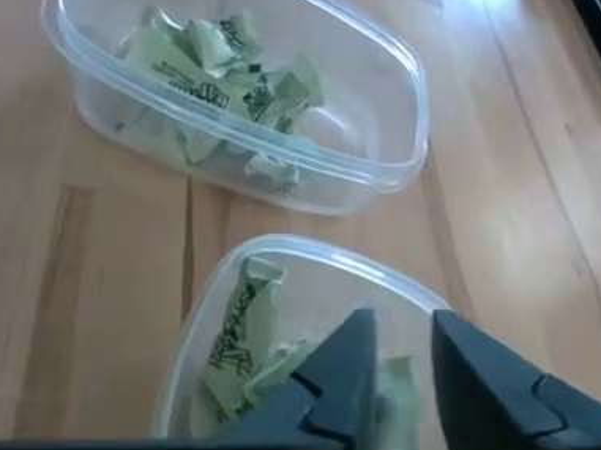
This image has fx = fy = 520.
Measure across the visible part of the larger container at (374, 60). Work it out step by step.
Actual span ≈ 14.4 cm
Opposite edges: (42, 18), (427, 130)
Apparent span = √((427 - 42)² + (130 - 18)²) = 401 px
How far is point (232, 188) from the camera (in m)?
0.213
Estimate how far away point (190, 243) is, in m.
0.196
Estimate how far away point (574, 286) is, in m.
0.292
